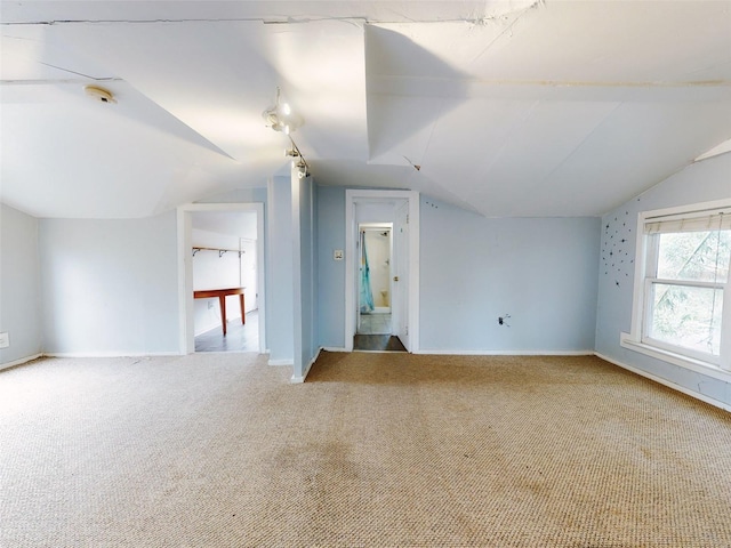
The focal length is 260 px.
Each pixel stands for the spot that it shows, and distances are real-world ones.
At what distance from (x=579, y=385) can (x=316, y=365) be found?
8.26 ft

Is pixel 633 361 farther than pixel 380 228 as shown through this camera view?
No

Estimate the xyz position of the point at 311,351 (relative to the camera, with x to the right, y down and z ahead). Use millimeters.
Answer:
(-594, 844, 2799)

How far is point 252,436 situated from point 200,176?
96.8 inches

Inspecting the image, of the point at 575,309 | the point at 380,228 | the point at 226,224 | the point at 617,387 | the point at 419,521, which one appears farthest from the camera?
the point at 380,228

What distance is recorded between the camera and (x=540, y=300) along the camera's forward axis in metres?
3.10

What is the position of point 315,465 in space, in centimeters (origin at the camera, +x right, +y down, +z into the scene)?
(-28, 106, 142)

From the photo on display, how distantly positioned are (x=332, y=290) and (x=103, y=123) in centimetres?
239

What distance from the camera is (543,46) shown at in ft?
3.86

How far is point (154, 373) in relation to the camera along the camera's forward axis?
2.60 metres

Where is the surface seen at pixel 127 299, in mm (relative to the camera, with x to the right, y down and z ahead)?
(-2861, 309, 3070)

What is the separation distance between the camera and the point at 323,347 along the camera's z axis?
10.6ft

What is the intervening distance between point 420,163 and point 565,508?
2.43 metres

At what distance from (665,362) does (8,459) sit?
4894 millimetres

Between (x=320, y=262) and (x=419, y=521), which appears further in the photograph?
(x=320, y=262)

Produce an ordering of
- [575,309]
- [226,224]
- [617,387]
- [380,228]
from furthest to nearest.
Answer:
[380,228] > [226,224] > [575,309] > [617,387]

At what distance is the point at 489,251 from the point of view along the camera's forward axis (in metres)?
3.11

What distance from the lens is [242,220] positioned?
14.2 ft

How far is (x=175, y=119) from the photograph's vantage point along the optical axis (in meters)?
1.76

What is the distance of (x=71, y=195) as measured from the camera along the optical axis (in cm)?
264

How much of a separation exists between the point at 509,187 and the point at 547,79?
1.20 metres

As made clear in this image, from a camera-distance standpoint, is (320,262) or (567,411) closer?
(567,411)

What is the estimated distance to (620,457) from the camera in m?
1.49
